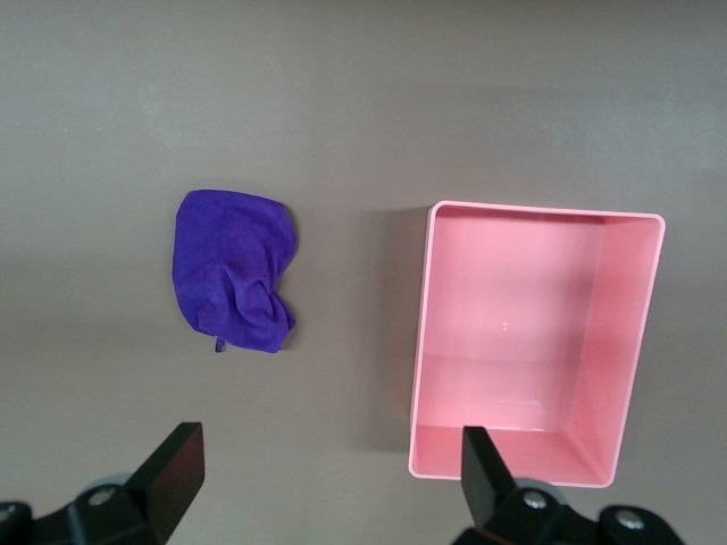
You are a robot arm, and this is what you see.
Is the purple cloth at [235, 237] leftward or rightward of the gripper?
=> left
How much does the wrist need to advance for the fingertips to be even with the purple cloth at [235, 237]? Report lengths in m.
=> ~0.389 m
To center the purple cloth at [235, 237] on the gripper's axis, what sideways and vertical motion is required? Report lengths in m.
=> left by 0.147 m and up by 0.060 m
